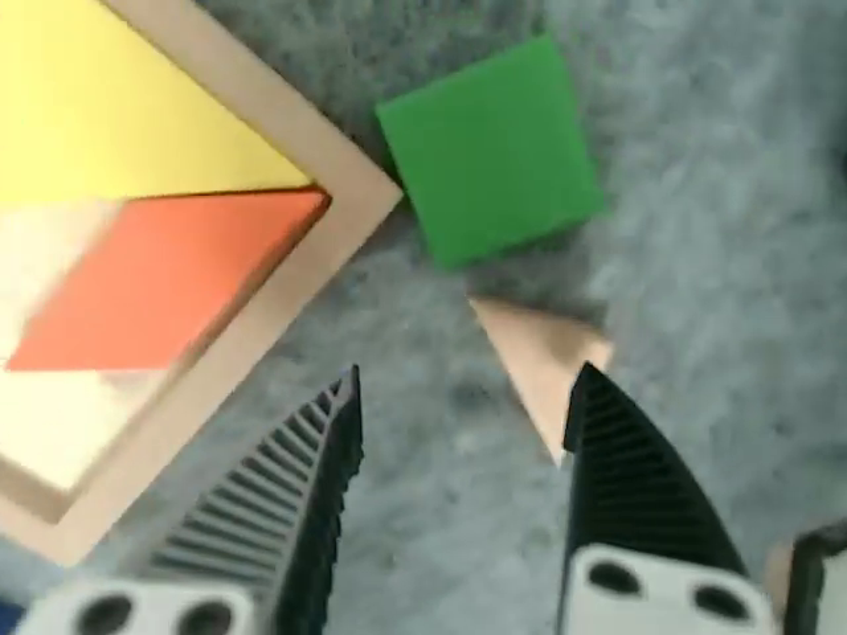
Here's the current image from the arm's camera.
Operator: Provide the 3D position vector of the green square in the camera's frame, axes x right, y down, z forward, in millimeters.
Robot: (15, -30, 113)
Operator: What are the coordinates, in millimeters, of the orange parallelogram in a camera-centered frame with axes x right, y down, z forward?
Robot: (-46, -8, 118)
